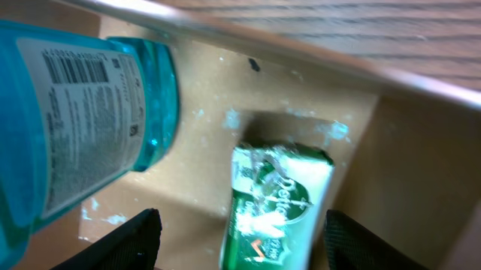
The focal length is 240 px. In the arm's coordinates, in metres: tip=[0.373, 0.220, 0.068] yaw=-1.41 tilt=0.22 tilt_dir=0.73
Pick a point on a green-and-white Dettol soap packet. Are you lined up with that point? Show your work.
Green-and-white Dettol soap packet: at (281, 172)
Spot straight below the gripper: (248, 175)
Offset right in the picture ≈ 0.019 m
Offset up in the picture ≈ 0.004 m
Picture right, in the arm's axes = (cos(yaw), sin(yaw)) = (cos(-1.41), sin(-1.41)) = (0.160, -0.987)
Picture up, in the arm's axes = (-sin(yaw), cos(yaw)) = (0.987, 0.160)
Move = offset right * picture right + offset up * picture up = 0.019 * (0.160, -0.987) + 0.004 * (0.987, 0.160) = (0.007, -0.018) m
Goal = tip + move = (0.373, 0.220) + (0.007, -0.018) = (0.380, 0.202) m
Length of the move = sqrt(0.007^2 + (-0.018)^2) = 0.019 m
Lined up (within 0.02 m)? 0.019 < 0.02, so yes
